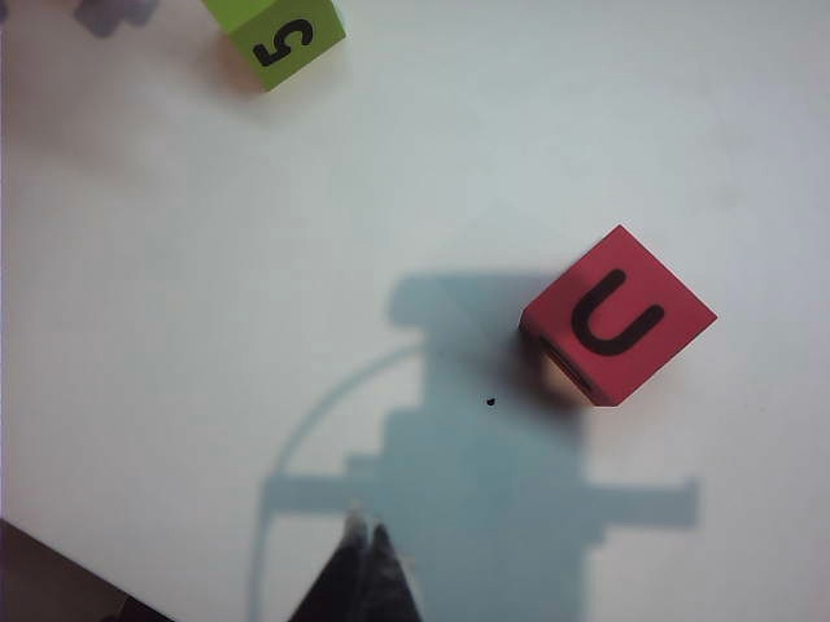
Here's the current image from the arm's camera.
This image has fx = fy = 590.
Horizontally speaking, is the lime-green block right of the tool tip? -> nope
Please estimate how far the lime-green block lies ahead of the gripper tips along its pointing axis. -> About 24.6 cm.
